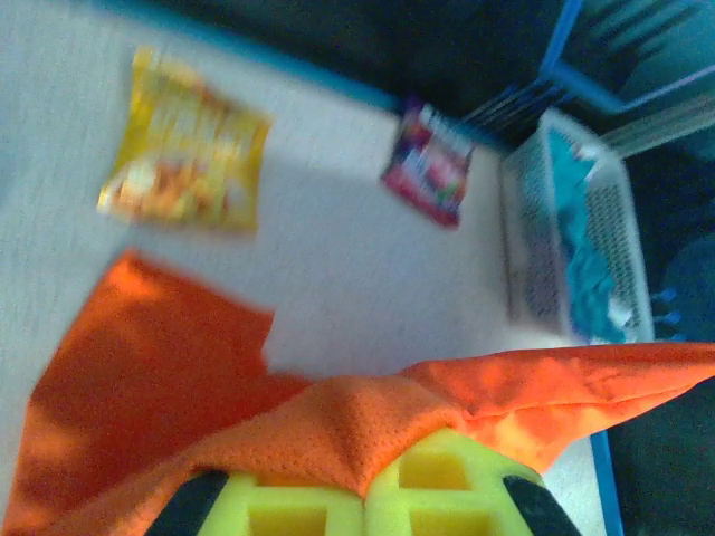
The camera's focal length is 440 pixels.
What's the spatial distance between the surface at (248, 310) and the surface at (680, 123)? 729 mm
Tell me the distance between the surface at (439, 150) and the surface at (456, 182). 49 mm
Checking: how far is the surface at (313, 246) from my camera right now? 466 mm
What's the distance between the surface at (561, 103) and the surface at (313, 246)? 460 mm
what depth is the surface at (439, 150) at 573 mm
